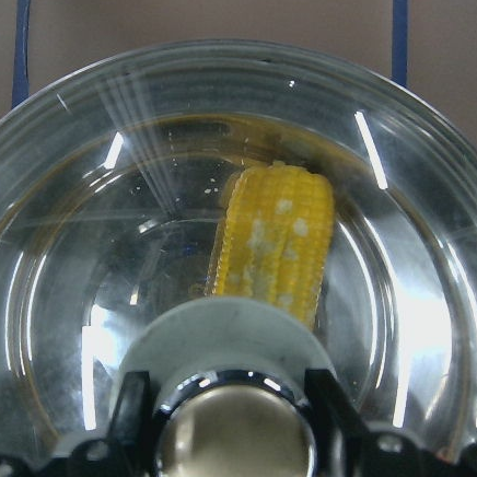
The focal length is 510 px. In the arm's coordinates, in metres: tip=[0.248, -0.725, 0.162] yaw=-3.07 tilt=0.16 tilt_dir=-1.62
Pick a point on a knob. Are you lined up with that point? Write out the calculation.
Knob: pixel (236, 443)
Spot straight below the gripper: (228, 401)
Offset right in the image ≈ -0.001 m
Offset up in the image ≈ 0.000 m
Image right, in the arm's axes = (cos(yaw), sin(yaw)) = (cos(-3.07), sin(-3.07)) = (-0.997, -0.072)
Image up, in the arm's axes = (-sin(yaw), cos(yaw)) = (0.072, -0.997)
Move = offset right * image right + offset up * image up = -0.001 * (-0.997, -0.072) + 0.000 * (0.072, -0.997) = (0.001, 0.000) m
Goal = tip + move = (0.248, -0.725) + (0.001, 0.000) = (0.249, -0.725) m
Length of the move = sqrt(0.001^2 + 0.000^2) = 0.001 m
Lined up (within 0.02 m)? 0.001 < 0.02, so yes
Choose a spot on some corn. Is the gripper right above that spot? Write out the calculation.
Corn: pixel (276, 235)
Spot straight below the gripper: (228, 401)
Offset right in the image ≈ 0.028 m
Offset up in the image ≈ 0.052 m
Image right, in the arm's axes = (cos(yaw), sin(yaw)) = (cos(-3.07), sin(-3.07)) = (-0.997, -0.072)
Image up, in the arm's axes = (-sin(yaw), cos(yaw)) = (0.072, -0.997)
Move = offset right * image right + offset up * image up = 0.028 * (-0.997, -0.072) + 0.052 * (0.072, -0.997) = (-0.024, -0.054) m
Goal = tip + move = (0.248, -0.725) + (-0.024, -0.054) = (0.224, -0.779) m
Length of the move = sqrt((-0.024)^2 + (-0.054)^2) = 0.059 m
Lined up (within 0.02 m)? 0.059 >= 0.02, so no
